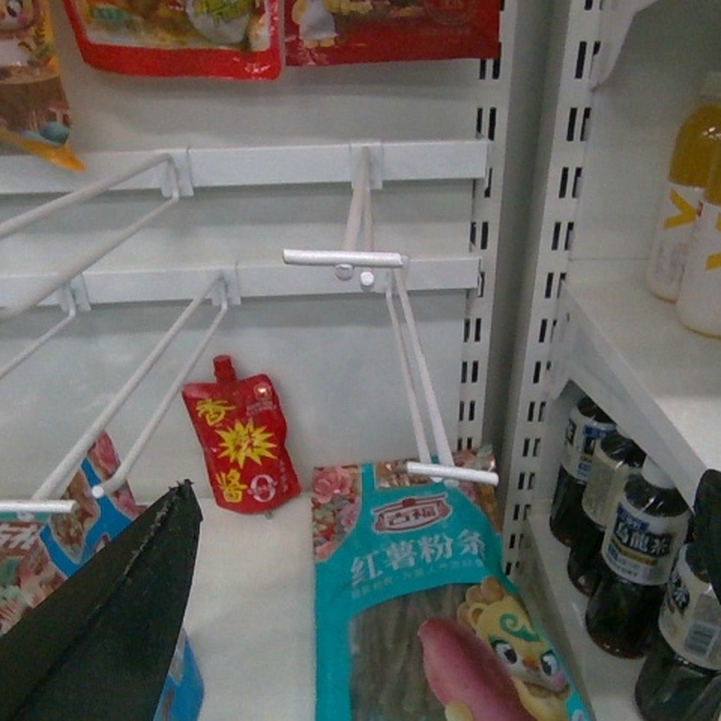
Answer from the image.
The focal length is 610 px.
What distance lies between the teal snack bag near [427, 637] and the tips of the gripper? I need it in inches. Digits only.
16.1
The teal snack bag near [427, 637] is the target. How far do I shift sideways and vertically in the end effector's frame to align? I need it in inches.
right by 0.9, down by 13.4
